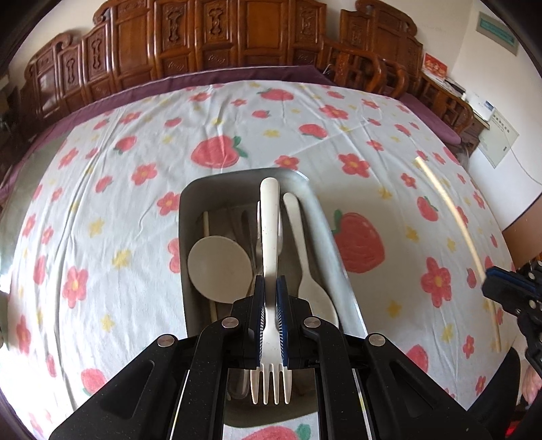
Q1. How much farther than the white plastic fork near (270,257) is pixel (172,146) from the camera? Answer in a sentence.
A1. How much farther pixel (172,146) is than the white plastic fork near (270,257) from the camera: 161 millimeters.

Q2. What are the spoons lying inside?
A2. A grey rectangular bin.

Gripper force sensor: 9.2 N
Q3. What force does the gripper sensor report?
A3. 9.2 N

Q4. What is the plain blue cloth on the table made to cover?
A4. The cloth isn't plain blue; it's white with a colourful print.

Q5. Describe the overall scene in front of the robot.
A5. A table with a printed cloth holds a grey bin containing several utensils. Black gripper fingers hold a white fork above the bin. Carved wooden furniture stands in the background.

